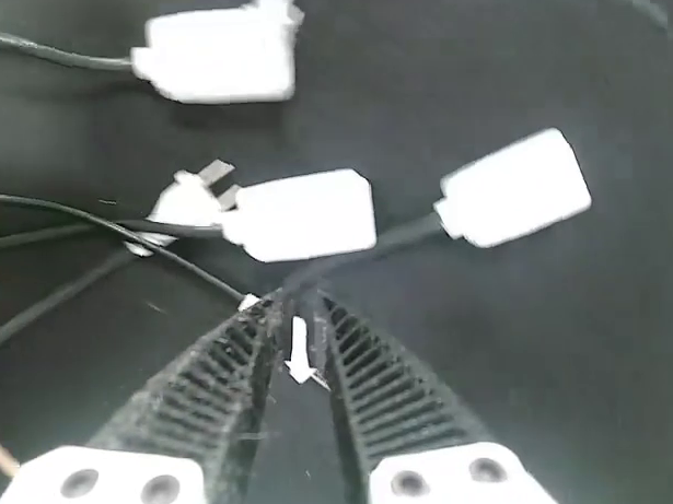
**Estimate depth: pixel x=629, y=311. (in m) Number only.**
0.229

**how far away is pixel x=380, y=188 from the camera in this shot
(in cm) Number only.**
21.5

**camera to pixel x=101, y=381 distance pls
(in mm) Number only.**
212

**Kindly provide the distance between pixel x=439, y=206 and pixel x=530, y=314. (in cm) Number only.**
6.8

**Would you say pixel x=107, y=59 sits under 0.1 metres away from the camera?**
Nope.

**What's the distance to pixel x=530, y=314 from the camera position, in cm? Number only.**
22.5

